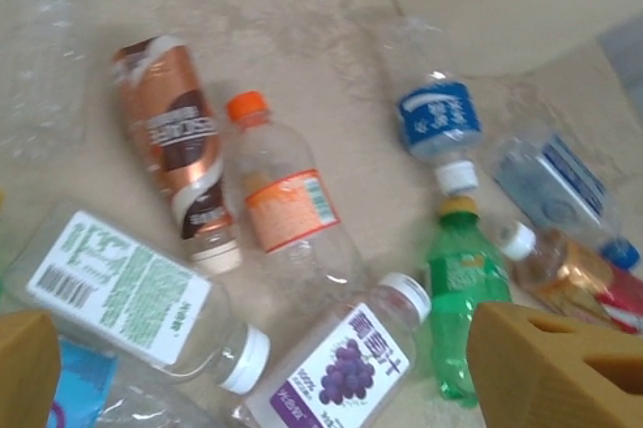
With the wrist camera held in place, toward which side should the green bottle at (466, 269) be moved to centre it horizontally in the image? left
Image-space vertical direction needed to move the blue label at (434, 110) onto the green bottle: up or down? down
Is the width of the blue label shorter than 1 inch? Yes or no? No.
